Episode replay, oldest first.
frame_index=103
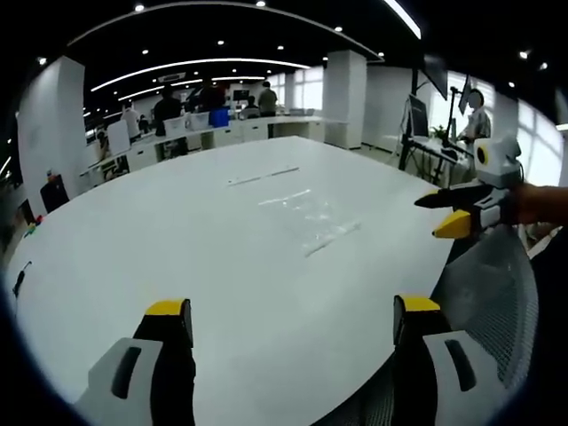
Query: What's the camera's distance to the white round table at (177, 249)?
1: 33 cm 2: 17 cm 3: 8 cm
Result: 1
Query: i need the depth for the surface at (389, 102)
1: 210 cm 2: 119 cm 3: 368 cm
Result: 3
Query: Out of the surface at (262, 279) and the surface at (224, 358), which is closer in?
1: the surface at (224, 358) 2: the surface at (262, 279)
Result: 1
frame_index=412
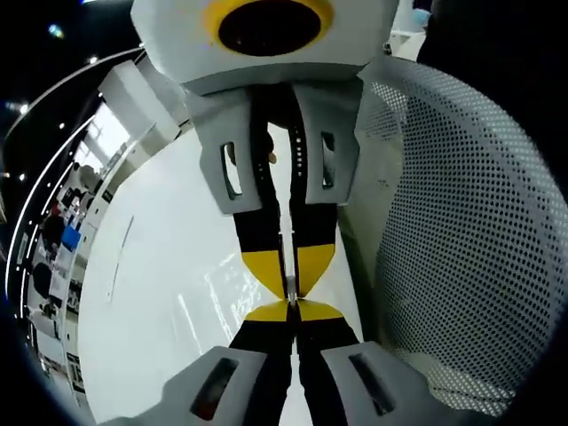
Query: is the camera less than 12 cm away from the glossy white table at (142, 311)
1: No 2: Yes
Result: 1
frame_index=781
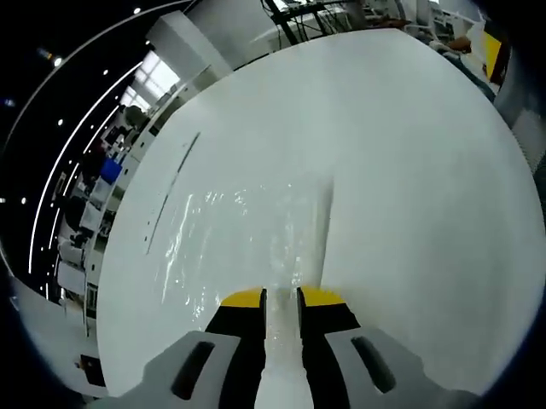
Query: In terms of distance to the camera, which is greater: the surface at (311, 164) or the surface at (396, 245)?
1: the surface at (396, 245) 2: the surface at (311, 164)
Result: 2
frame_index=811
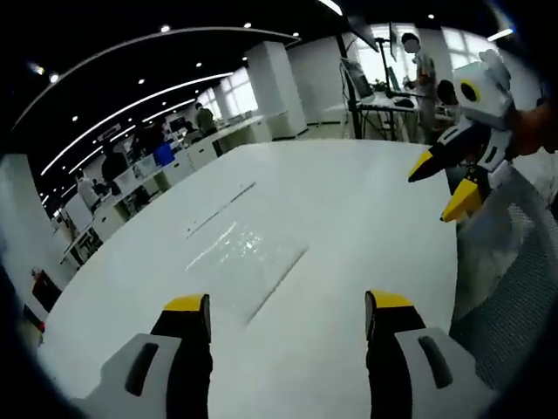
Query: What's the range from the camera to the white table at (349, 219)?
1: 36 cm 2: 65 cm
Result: 1
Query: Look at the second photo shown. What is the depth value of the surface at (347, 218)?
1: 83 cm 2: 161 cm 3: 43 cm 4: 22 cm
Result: 4
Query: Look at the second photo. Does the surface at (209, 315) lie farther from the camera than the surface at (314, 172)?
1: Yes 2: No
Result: 1
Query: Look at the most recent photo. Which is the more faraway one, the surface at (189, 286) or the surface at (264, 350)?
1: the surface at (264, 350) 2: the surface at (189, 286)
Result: 2
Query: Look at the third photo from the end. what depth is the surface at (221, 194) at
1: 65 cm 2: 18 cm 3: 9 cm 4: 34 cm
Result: 3
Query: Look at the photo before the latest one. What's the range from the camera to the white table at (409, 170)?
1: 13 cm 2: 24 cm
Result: 1
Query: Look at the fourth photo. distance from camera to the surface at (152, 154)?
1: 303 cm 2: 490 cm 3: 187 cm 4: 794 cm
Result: 3
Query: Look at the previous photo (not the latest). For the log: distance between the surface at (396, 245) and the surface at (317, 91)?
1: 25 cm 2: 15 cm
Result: 1
